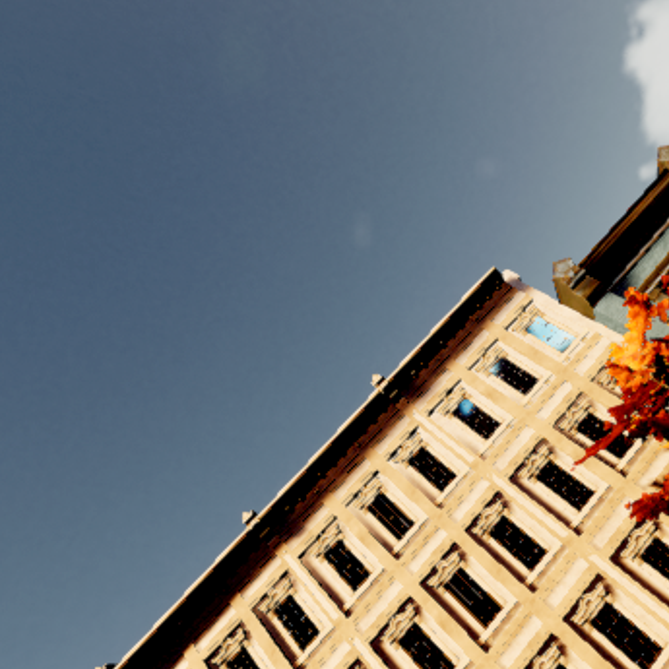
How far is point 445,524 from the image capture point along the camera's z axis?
15.0 m

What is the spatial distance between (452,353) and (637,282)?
216 inches

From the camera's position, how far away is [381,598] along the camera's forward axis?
1487 centimetres

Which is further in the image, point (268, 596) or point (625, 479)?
point (268, 596)

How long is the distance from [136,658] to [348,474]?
681 cm

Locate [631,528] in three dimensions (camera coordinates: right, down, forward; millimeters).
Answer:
(6670, 4353, 12976)

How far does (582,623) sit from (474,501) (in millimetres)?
3699

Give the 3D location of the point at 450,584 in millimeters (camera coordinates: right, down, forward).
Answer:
(2827, 5924, 14381)

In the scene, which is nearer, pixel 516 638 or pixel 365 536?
pixel 516 638

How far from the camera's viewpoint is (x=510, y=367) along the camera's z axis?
660 inches

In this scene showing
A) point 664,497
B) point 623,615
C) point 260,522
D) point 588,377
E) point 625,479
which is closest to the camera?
point 664,497

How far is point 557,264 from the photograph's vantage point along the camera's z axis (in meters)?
16.3

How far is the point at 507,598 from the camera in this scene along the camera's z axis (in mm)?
13611

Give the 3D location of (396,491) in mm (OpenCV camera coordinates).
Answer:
(1746, 4165, 16335)

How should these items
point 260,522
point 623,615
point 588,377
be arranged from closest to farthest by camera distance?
point 623,615 < point 588,377 < point 260,522

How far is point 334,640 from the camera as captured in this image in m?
14.8

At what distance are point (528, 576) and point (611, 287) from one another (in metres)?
7.83

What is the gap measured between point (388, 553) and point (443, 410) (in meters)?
4.04

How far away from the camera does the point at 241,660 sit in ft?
52.0

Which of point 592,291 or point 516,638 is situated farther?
point 592,291

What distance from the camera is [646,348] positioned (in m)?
12.4

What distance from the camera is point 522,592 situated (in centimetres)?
1334

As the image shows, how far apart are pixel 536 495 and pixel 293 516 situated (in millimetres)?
6532
